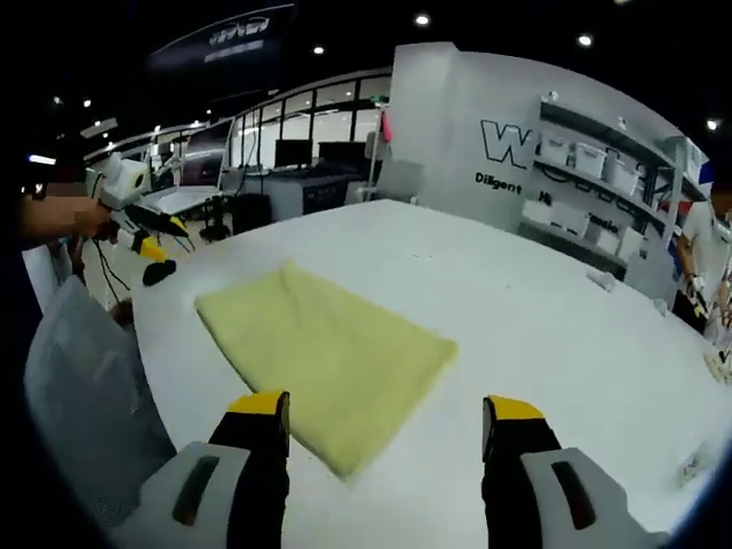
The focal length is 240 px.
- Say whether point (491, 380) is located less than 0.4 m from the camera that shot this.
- yes
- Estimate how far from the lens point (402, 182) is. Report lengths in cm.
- around 238.2 cm
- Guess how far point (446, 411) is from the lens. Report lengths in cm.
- around 22.8 cm
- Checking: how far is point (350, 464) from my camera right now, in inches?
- around 6.6 in
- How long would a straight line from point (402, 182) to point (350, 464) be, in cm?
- around 255.7 cm
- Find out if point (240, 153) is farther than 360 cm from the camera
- yes
